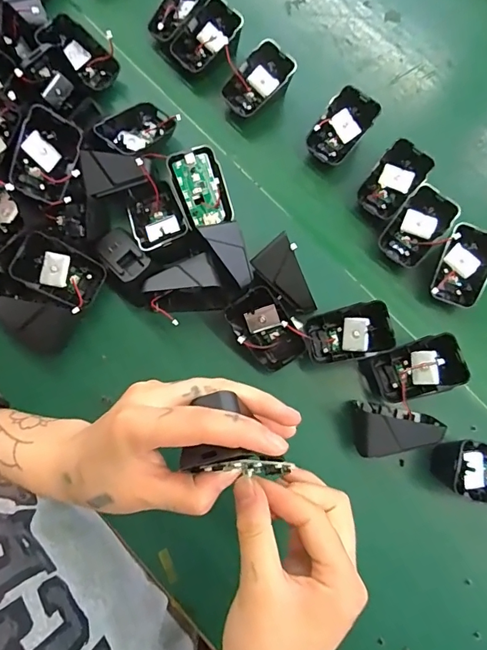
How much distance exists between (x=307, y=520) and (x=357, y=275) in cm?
24.8

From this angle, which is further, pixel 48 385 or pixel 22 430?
pixel 48 385

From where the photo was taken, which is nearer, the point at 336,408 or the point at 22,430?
the point at 22,430

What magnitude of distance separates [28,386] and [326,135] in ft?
1.179

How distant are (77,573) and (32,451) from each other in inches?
3.20

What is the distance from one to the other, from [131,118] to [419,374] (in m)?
0.345

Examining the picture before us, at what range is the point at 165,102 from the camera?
449 mm

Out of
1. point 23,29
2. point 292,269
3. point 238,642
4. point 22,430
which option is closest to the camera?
point 238,642

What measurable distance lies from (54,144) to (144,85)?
13.4 centimetres

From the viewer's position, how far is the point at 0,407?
317 mm

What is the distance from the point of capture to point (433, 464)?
0.373 metres

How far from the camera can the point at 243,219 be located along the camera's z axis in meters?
0.433

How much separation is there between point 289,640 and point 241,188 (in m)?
0.364

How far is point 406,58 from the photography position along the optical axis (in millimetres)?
472

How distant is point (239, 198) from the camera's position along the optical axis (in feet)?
1.425

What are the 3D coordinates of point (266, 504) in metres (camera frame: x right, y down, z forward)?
(0.013, 0.101, 0.246)

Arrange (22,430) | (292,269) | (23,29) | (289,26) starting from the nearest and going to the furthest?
1. (22,430)
2. (292,269)
3. (23,29)
4. (289,26)

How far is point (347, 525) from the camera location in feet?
0.865

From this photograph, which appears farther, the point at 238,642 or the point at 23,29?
the point at 23,29

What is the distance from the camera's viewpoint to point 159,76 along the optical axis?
46.1 cm

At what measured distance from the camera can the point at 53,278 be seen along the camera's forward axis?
38.0 cm

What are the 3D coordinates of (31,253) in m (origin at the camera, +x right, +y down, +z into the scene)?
(-0.177, -0.060, 0.366)

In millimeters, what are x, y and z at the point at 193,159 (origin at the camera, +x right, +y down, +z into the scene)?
(-43, -144, 383)
